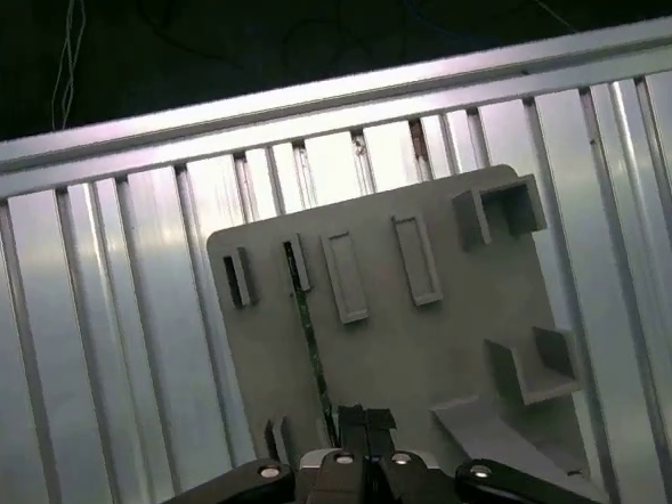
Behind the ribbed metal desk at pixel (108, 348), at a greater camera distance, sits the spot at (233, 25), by 837 millimetres.
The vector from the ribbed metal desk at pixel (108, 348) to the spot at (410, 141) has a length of 241 millimetres.
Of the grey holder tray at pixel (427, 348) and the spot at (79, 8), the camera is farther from the spot at (79, 8).
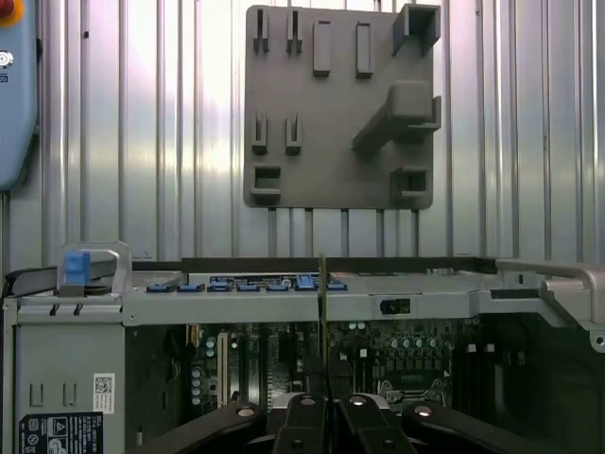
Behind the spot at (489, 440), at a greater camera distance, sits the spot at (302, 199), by 312 millimetres.
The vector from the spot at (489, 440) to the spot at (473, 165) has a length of 385 millimetres.
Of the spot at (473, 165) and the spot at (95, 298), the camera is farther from the spot at (473, 165).
